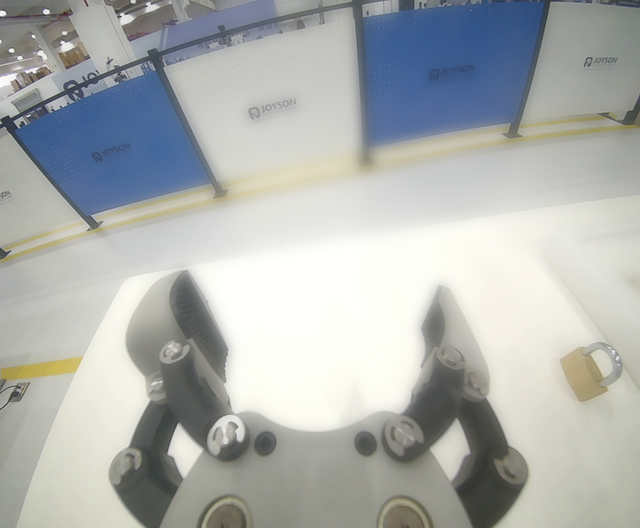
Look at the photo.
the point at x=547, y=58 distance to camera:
1.76 m
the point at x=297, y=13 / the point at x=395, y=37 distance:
0.74 m
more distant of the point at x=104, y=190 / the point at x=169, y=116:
the point at x=104, y=190
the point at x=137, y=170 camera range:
2.25 m
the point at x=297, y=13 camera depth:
1.59 m
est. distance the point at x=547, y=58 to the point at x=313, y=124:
2.09 m
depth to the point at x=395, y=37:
1.68 m
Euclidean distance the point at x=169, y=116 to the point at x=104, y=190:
1.14 m
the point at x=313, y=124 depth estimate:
2.10 m
